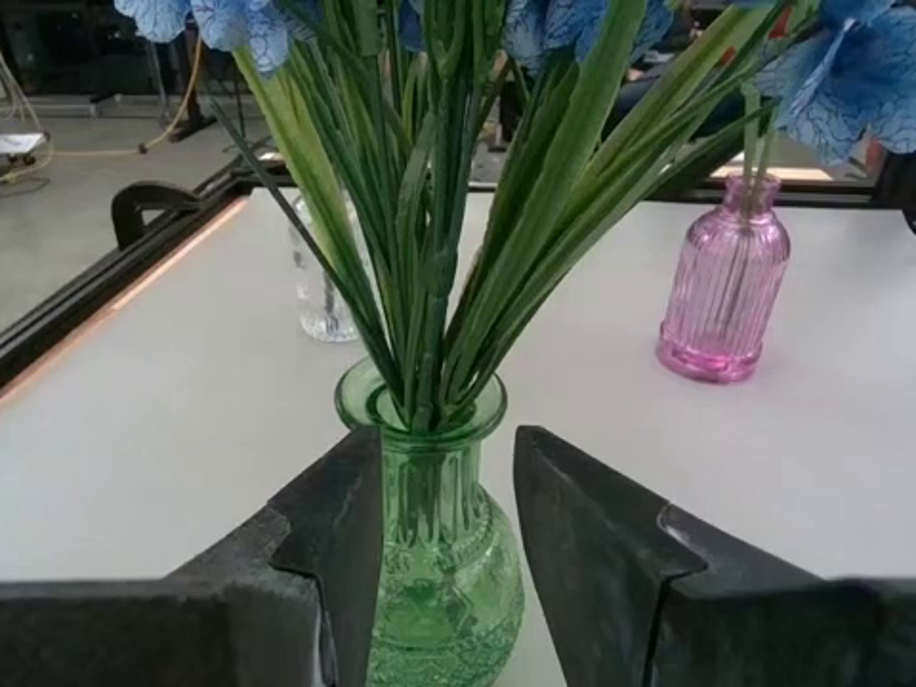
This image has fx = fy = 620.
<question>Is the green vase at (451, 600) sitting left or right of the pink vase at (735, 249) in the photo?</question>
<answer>Left</answer>
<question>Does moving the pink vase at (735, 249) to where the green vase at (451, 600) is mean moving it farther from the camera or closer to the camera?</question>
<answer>Closer</answer>
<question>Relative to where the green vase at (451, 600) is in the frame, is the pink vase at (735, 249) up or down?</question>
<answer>Up</answer>
